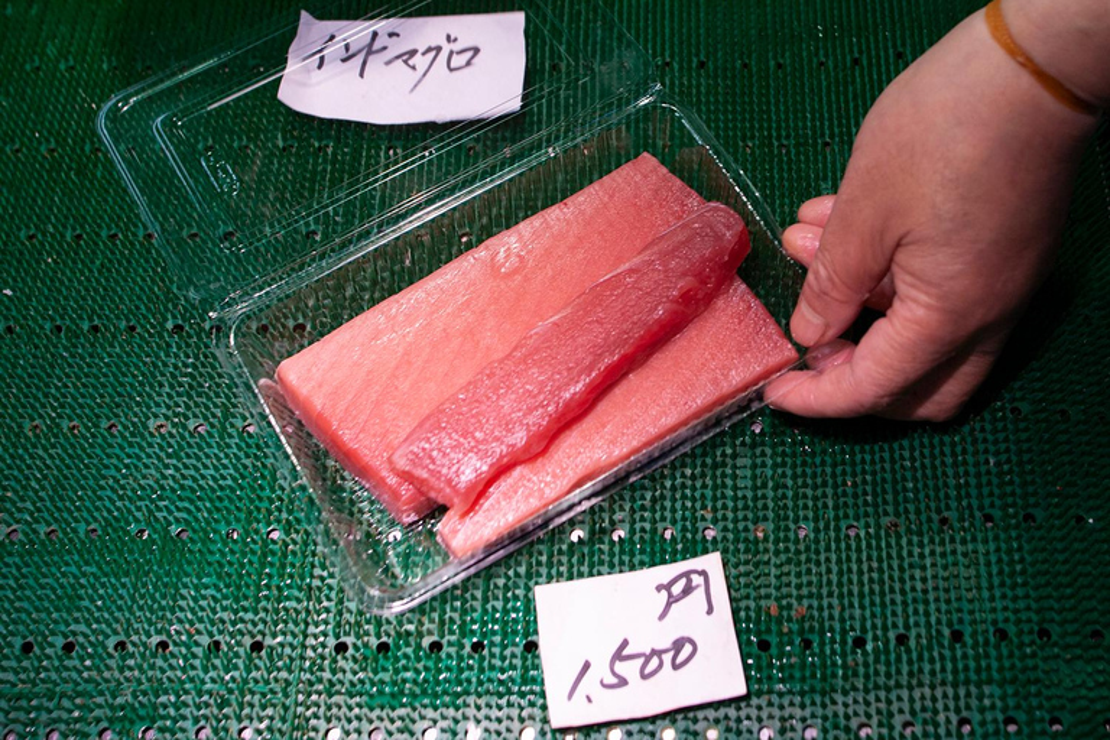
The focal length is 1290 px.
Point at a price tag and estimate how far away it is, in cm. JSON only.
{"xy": [408, 68], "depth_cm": 48.7}
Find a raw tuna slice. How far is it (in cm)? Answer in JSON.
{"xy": [467, 323], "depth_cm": 43.0}
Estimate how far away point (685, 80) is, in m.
0.50
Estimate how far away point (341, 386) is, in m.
0.42
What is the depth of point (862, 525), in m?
0.42
